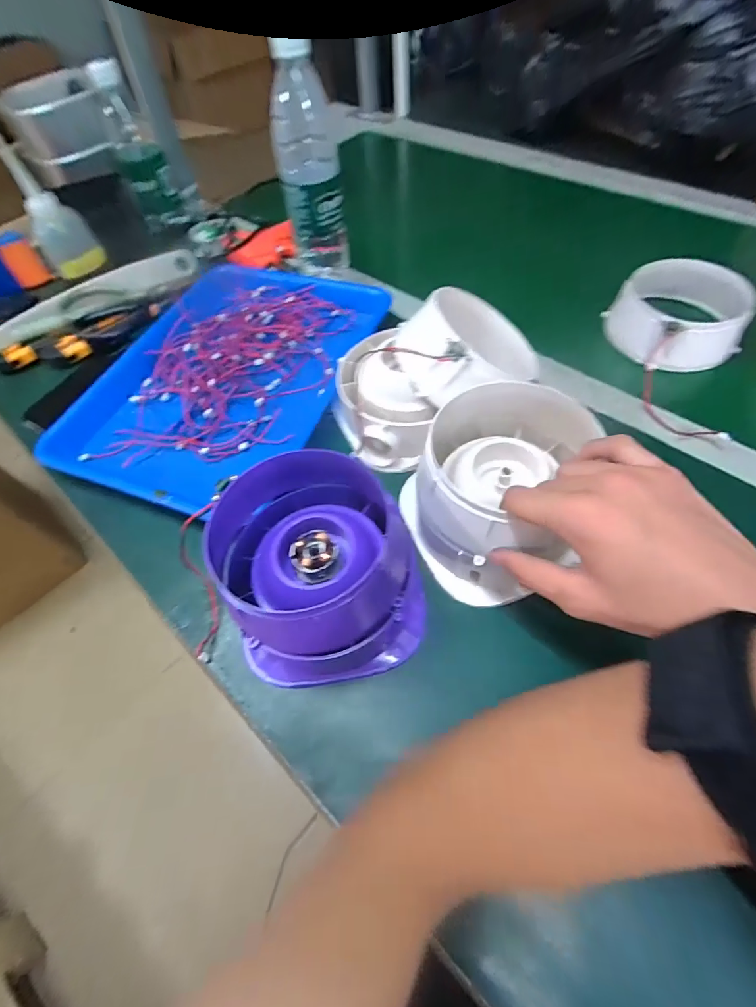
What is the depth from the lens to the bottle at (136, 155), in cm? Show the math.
Opposite edges: (95, 60), (172, 229)
Real size across the view ≈ 25.8 cm
Size in the image = √((172 - 95)² + (229 - 60)²) = 186 px
Focal length ≈ 430 px
Distance from the camera = focal length × real size / size in the image = 430 × 25.8 / 186 = 59.6 cm
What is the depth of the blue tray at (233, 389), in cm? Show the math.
Opposite edges: (34, 454), (388, 295)
Real size across the view ≈ 41.6 cm
Size in the image = √((388 - 34)² + (454 - 295)²) = 388 px
Distance from the camera = focal length × real size / size in the image = 430 × 41.6 / 388 = 46.1 cm
